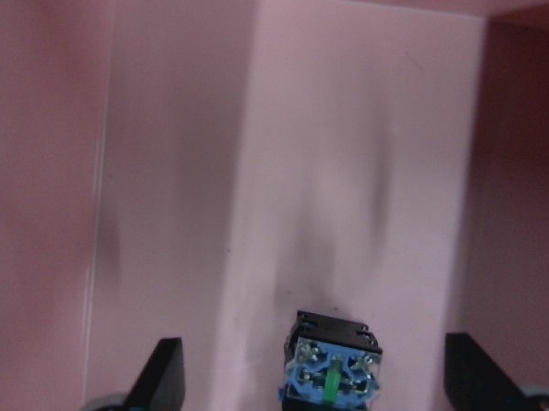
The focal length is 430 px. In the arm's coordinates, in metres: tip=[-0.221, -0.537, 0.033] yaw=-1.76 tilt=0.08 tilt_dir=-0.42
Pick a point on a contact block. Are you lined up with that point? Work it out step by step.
Contact block: pixel (333, 369)
Going straight down, the gripper lands at: (310, 341)
Gap right in the picture ≈ 0.008 m
Gap up in the picture ≈ -0.011 m
Picture right, in the arm's axes = (cos(yaw), sin(yaw)) = (cos(-1.76), sin(-1.76)) = (-0.188, -0.982)
Picture up, in the arm's axes = (-sin(yaw), cos(yaw)) = (0.982, -0.188)
Move = gap right × picture right + gap up × picture up = 0.008 × (-0.188, -0.982) + (-0.011) × (0.982, -0.188) = (-0.012, -0.006) m
New position = tip + move = (-0.221, -0.537) + (-0.012, -0.006) = (-0.233, -0.543) m
Distance to move = √((-0.012)² + (-0.006)²) = 0.013 m
Lined up (within 0.02 m)? 0.013 < 0.02, so yes
